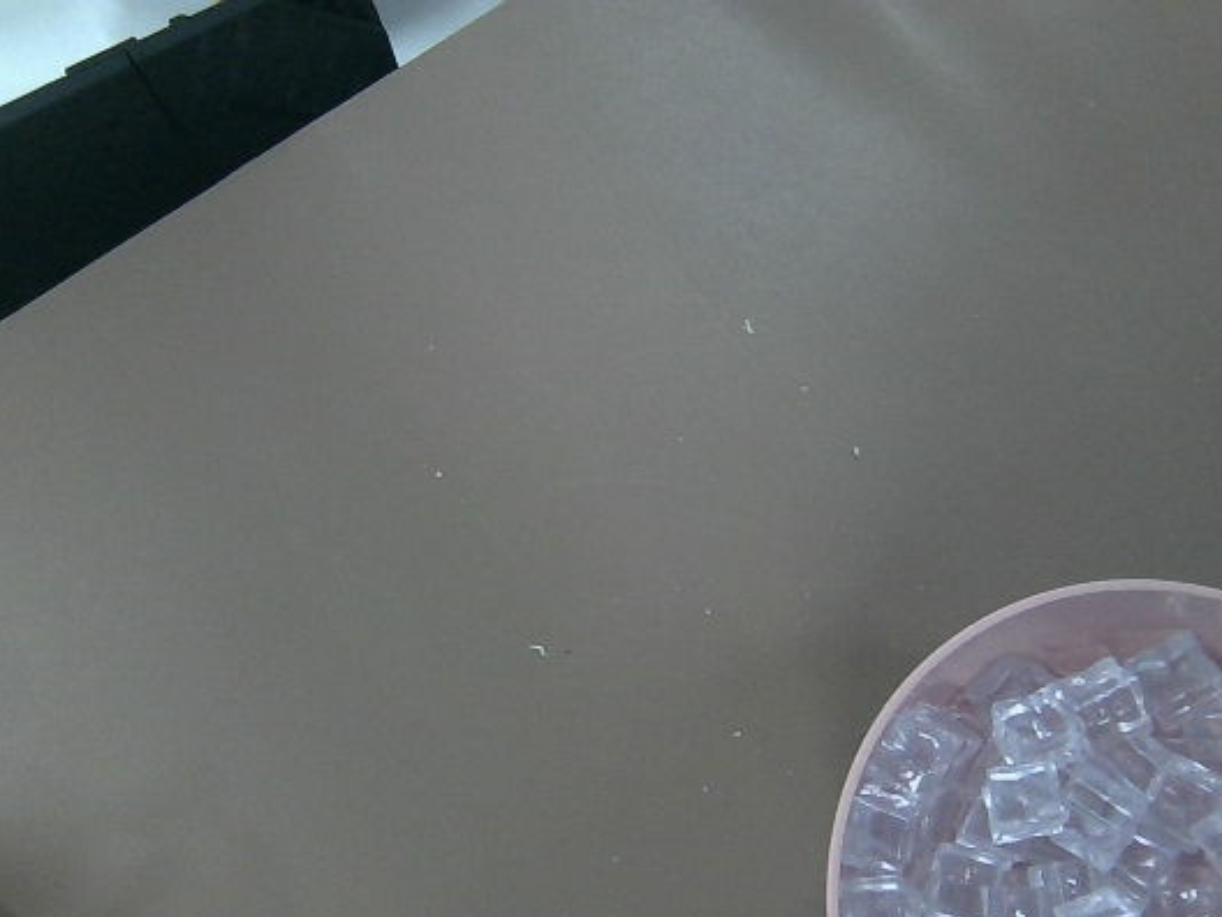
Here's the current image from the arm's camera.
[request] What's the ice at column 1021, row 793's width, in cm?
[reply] approximately 2.5 centimeters
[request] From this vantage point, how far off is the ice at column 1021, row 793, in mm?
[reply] approximately 356 millimeters
